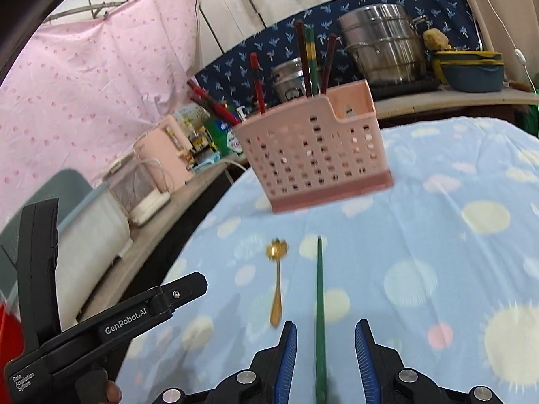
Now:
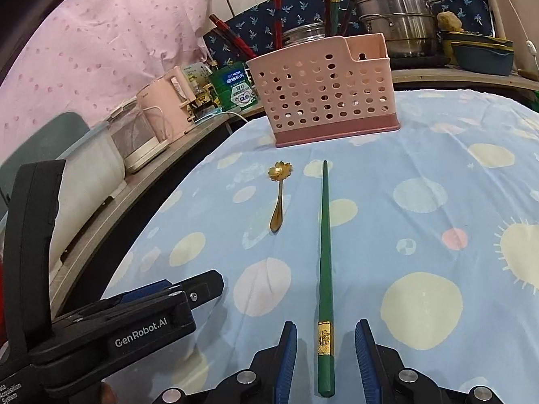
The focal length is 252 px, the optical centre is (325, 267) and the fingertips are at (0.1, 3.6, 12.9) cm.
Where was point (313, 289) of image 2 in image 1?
[311, 390]
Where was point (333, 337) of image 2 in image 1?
out of view
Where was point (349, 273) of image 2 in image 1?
[342, 377]
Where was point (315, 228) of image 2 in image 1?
[311, 323]
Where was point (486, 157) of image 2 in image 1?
[480, 220]
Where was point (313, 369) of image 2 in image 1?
out of view
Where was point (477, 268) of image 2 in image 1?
[458, 366]
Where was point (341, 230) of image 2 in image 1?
[334, 327]
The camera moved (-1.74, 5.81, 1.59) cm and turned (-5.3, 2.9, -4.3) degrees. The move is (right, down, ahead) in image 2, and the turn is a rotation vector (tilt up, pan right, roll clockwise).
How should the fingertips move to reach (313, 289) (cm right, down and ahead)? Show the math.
In image 1: (311, 390)
Lens distortion: too large to triangulate
Depth by eye ≈ 15.7 cm
Right of the camera = (x - centre x) * depth / focal length = (313 - 325) * 15.7 / 252 = -0.7 cm
Down from the camera = (y - centre y) * depth / focal length = (289 - 267) * 15.7 / 252 = 1.4 cm
Offset = (right, down, depth) - fingertips = (-0.7, 1.4, 15.7) - (0.1, 3.6, 12.9) = (-0.8, -2.2, 2.8) cm
Between the fingers? no
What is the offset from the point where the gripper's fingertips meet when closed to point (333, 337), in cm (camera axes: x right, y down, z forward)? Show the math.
In image 1: out of view, so can't triangulate
Depth by eye ≈ 13.1 cm
Right of the camera = (x - centre x) * depth / focal length = (333 - 325) * 13.1 / 252 = 0.4 cm
Down from the camera = (y - centre y) * depth / focal length = (337 - 267) * 13.1 / 252 = 3.6 cm
Offset = (right, down, depth) - fingertips = (0.4, 3.6, 13.1) - (0.1, 3.6, 12.9) = (0.3, 0.0, 0.2) cm
Between the fingers? yes
